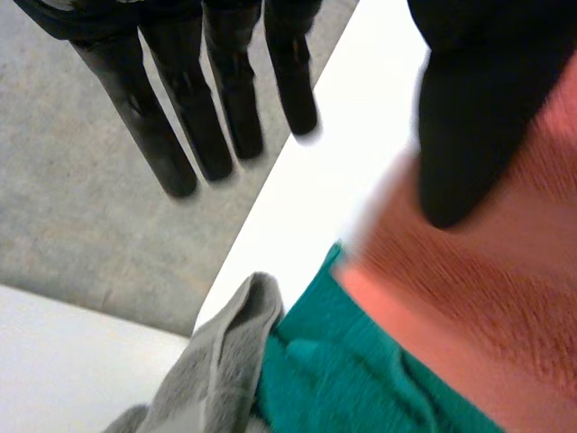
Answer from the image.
Depth reading at the grey cloth seen at (217, 370), in centimetres? -> 23.1
Hey, which is nearer the camera, the green cloth seen at (361, 380) or the surface at (28, 32)? -> green cloth seen at (361, 380)
Guess how far the surface at (108, 360) is from the lens. (in centimetres) -> 42.8
How much farther from the camera is the surface at (124, 329) than the surface at (65, 79), in centimetres? -> 7.1
Pick the farther one: the surface at (261, 370) or the surface at (45, 166). -> surface at (45, 166)
Is the surface at (6, 117) nearer than 70 cm to the camera or not? -> yes
